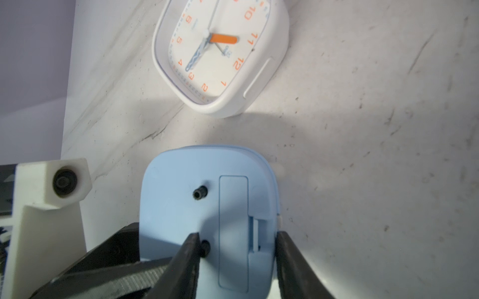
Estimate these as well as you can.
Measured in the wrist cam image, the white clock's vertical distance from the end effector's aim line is 9.4 cm up.
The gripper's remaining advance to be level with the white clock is 7.5 cm.
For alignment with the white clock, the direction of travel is left.
